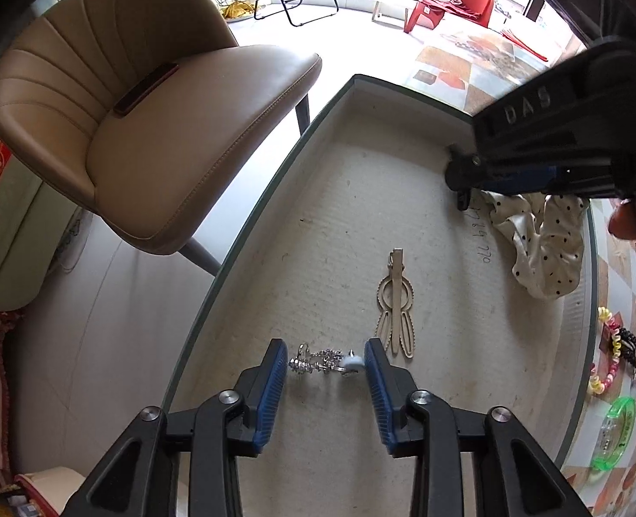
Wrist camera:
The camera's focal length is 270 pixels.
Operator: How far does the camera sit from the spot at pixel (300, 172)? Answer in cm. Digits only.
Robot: 14.5
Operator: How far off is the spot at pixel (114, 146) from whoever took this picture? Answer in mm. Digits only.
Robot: 364
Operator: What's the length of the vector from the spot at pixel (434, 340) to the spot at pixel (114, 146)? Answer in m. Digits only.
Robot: 0.563
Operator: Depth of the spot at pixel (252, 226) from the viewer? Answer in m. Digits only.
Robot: 0.120
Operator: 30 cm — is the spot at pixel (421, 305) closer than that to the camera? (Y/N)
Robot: Y
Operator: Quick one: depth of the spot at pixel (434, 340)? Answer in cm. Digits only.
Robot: 12.8
